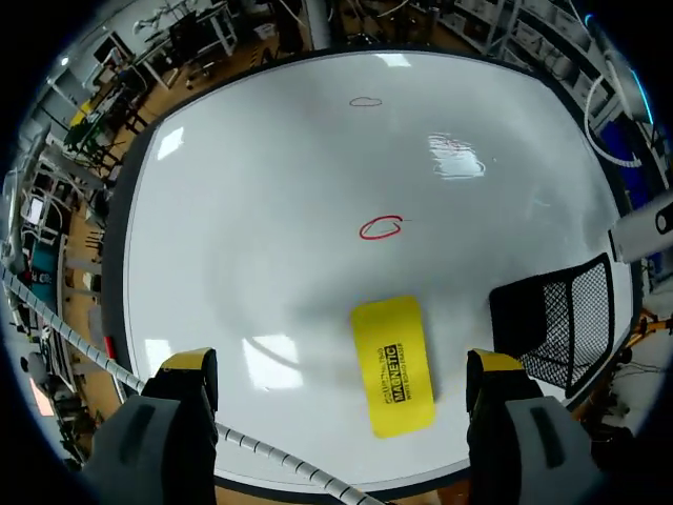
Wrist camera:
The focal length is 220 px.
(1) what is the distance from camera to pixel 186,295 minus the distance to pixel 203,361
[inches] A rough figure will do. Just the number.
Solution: 5
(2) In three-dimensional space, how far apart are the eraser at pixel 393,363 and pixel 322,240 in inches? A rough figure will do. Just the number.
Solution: 4
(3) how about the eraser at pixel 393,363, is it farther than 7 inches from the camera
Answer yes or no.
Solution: no
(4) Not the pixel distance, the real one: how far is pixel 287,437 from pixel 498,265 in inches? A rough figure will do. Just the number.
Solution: 10
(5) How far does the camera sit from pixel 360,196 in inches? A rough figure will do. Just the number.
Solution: 8
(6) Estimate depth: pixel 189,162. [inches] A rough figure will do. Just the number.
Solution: 9
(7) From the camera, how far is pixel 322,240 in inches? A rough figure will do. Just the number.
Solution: 7
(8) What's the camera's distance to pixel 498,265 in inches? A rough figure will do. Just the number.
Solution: 7
